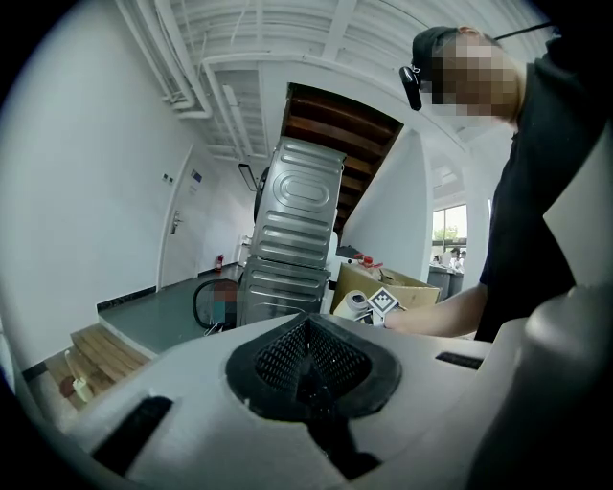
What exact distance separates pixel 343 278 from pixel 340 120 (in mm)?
1643

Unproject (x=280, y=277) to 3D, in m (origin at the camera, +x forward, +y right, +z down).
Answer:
(0.849, -0.158, 0.213)

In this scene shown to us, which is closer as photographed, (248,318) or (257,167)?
(248,318)

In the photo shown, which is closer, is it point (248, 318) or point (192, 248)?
point (248, 318)

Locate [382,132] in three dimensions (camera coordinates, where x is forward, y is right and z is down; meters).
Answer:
(1.289, 0.864, -1.242)

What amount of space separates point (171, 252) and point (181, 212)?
599mm

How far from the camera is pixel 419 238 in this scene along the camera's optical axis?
42.04 inches

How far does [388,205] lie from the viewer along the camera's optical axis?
1558 millimetres

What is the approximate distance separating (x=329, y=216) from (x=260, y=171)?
2515mm

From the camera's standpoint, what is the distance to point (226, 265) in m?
3.717

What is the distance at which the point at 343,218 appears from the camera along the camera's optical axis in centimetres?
239.3

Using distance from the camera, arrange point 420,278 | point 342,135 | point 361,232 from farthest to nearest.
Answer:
point 361,232
point 342,135
point 420,278

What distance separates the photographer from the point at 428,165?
3.466 feet

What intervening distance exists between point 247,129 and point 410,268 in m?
2.708

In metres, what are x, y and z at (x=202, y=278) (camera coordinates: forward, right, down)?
(2.425, -2.024, 0.707)

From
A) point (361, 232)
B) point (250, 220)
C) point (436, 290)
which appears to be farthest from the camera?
point (250, 220)

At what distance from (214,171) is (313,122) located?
6.803 feet

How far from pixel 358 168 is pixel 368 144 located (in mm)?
333

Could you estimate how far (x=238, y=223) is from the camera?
13.154ft

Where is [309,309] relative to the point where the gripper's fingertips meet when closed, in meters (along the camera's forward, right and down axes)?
(0.766, 0.015, 0.382)

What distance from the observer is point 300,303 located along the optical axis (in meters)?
0.864

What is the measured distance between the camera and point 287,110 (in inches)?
47.29

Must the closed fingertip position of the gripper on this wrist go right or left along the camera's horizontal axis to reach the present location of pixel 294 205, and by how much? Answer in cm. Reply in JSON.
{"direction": "left", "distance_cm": 8.1}

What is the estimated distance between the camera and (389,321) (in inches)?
12.72

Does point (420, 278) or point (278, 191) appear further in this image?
point (420, 278)

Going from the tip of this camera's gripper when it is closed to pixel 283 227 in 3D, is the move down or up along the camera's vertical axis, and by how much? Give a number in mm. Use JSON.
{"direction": "up", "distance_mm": 142}

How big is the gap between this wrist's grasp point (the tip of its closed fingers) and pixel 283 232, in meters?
0.773
